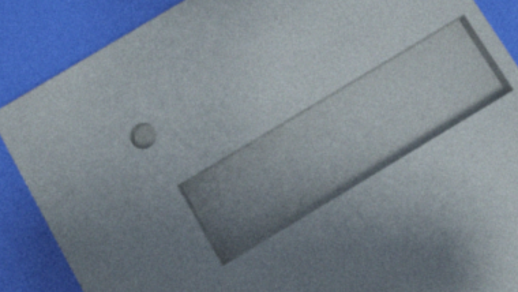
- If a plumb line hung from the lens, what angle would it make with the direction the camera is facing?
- 9 degrees
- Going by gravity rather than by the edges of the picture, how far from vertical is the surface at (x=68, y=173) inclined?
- 90 degrees
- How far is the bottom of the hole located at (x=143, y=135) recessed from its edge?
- 0.5 centimeters
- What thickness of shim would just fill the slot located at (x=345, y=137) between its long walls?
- 3.1 centimeters
